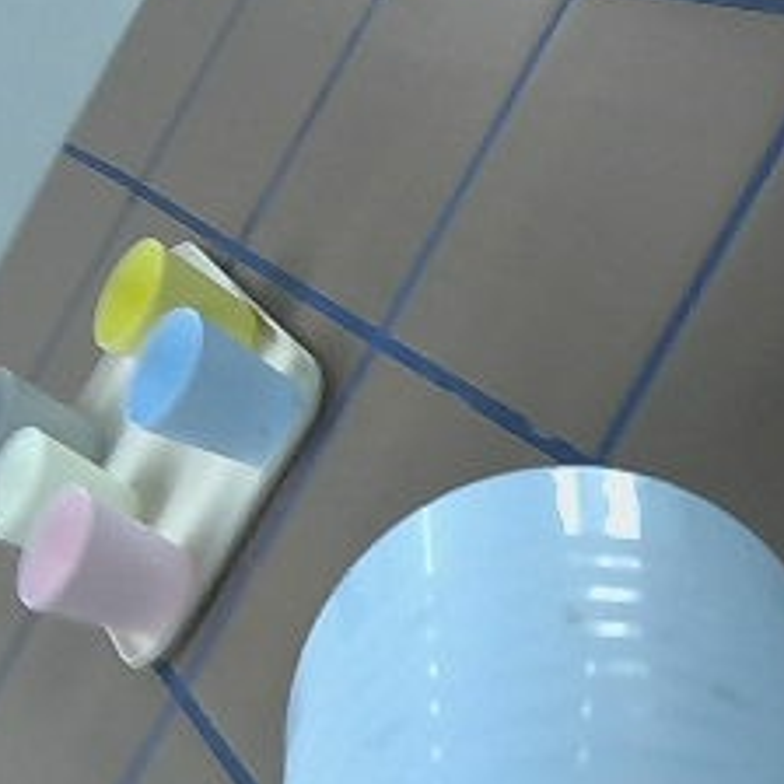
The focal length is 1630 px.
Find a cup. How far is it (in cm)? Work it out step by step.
Position in the image: (99, 568)
Endpoints: (33, 539), (188, 605)
Apparent span = √((188 - 33)² + (605 - 539)²) = 168 px
Actual span ≈ 10.3 cm
Depth = focal length · actual span / apparent span = 1630 · 10.3 / 168 = 99.9 cm
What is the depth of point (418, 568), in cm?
17.3
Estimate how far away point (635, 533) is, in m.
0.173
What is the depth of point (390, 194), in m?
1.008
